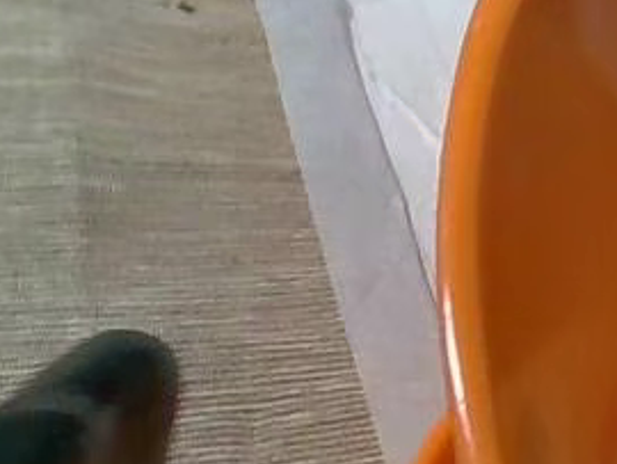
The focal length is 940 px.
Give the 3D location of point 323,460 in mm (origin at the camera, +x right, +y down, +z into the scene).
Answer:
(3, 39, 155)

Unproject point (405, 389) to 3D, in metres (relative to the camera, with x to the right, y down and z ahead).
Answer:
(0.018, 0.029, 0.168)

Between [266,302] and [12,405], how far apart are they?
90 millimetres

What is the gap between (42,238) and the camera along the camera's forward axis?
166 mm

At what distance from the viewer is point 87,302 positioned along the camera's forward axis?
16.1 centimetres

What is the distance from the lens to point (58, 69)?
7.48 inches

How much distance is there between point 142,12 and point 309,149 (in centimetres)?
4.8

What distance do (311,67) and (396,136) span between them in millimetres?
25

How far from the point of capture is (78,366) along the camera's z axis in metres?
0.094

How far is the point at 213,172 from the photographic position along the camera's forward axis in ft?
0.608

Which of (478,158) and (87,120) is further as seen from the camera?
(87,120)

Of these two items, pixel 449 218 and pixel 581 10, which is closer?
pixel 449 218

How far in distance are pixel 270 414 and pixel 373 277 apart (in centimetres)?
3.8

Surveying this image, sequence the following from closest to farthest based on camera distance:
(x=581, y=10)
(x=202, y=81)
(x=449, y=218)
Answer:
1. (x=449, y=218)
2. (x=581, y=10)
3. (x=202, y=81)

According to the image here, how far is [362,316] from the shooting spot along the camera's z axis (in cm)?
17.5

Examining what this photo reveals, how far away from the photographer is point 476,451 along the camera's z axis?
3.21 inches

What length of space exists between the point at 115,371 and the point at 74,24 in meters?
0.124

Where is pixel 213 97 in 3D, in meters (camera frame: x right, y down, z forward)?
(-0.019, -0.028, 0.197)

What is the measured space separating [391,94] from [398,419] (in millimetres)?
81

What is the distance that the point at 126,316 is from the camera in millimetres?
161

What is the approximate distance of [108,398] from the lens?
0.086 meters

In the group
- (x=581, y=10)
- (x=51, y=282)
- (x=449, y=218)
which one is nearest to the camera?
(x=449, y=218)
